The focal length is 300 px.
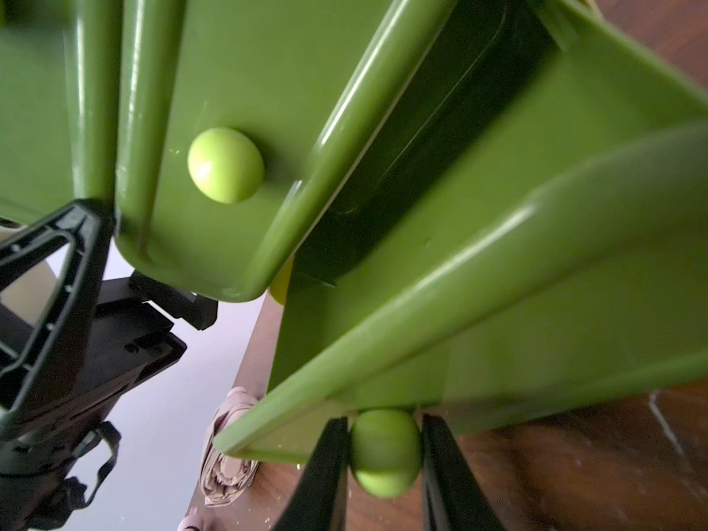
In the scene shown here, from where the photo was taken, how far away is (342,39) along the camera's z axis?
3.24 inches

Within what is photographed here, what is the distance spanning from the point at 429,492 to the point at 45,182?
0.570 ft

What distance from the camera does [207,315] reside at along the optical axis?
0.238 meters

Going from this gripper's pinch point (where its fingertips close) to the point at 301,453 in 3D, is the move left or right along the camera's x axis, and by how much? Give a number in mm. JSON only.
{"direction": "left", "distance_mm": 25}

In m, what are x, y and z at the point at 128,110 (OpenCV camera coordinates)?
(-0.071, -0.046, 0.098)

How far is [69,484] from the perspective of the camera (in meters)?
0.216

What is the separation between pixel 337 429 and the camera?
8.6 centimetres

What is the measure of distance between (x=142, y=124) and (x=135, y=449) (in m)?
0.676

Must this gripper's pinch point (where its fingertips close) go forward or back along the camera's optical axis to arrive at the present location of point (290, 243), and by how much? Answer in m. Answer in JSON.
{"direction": "forward", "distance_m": 0.040}

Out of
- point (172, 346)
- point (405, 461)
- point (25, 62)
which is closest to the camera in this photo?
point (405, 461)

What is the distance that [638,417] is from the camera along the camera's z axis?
0.073 meters

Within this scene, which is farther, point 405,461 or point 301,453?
point 301,453

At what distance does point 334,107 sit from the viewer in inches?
3.69

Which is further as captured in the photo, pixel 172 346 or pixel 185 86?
pixel 172 346

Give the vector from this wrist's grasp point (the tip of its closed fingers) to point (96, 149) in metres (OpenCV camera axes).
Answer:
(-0.097, -0.090, 0.015)

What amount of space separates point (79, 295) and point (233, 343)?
0.603 m

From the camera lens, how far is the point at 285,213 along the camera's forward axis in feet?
0.401

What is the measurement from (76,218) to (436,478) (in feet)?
0.518

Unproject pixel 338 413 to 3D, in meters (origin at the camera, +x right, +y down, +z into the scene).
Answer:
(-0.004, 0.041, 0.088)

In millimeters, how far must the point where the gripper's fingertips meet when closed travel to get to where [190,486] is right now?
684

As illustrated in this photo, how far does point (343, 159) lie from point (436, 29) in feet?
0.143

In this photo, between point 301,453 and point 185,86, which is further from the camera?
point 301,453

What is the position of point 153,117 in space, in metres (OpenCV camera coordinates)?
(-0.064, -0.044, 0.098)

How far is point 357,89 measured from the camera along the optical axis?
0.293 feet

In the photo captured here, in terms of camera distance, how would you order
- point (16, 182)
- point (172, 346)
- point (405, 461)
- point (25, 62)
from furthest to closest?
point (172, 346) → point (16, 182) → point (25, 62) → point (405, 461)

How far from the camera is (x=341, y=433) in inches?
3.31
